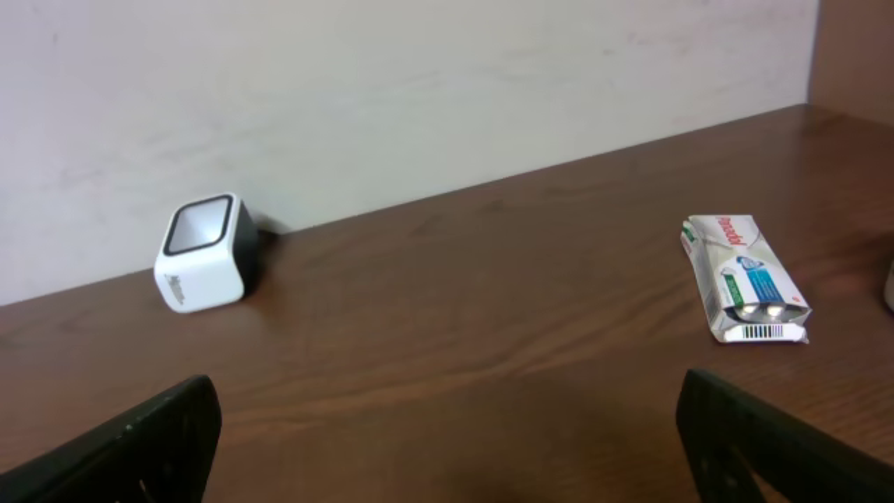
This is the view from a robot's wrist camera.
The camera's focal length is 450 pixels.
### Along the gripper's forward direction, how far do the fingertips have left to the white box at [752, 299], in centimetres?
About 17.2 centimetres.

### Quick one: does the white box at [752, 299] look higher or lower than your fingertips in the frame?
Higher.

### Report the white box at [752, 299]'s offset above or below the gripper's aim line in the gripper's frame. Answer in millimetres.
73 millimetres down.

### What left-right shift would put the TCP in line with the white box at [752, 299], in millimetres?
192 millimetres right.

